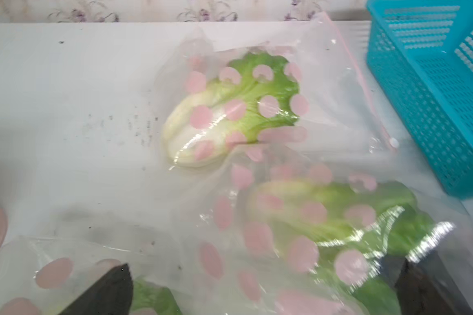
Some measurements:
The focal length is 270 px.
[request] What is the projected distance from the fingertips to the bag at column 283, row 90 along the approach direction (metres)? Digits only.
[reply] 0.26
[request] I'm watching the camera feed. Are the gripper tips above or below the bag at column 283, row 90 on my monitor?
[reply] below
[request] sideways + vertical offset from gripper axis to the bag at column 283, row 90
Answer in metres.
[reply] 0.02 to the right, then 0.03 down
